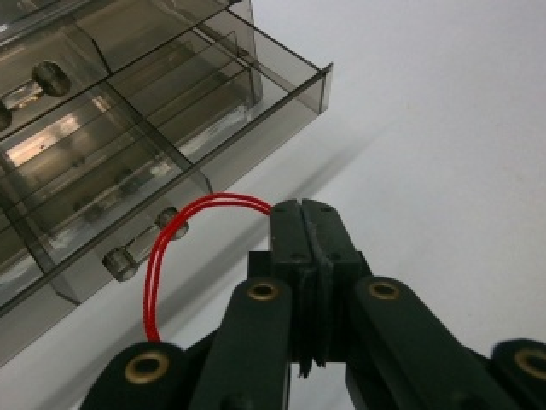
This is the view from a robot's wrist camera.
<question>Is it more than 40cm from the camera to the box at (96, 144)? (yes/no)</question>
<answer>no</answer>
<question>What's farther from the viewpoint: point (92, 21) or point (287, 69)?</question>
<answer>Of point (92, 21) and point (287, 69), the one with the larger depth is point (287, 69).</answer>
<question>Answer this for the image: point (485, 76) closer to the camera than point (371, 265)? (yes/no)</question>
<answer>no</answer>
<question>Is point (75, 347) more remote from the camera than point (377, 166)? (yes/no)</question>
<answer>no</answer>
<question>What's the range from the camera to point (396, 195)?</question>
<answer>Relative to the camera, point (396, 195) sits at a depth of 21.1cm.</answer>
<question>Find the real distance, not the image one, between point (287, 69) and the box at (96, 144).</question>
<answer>The box at (96, 144) lies at a distance from point (287, 69) of about 10.5cm.</answer>
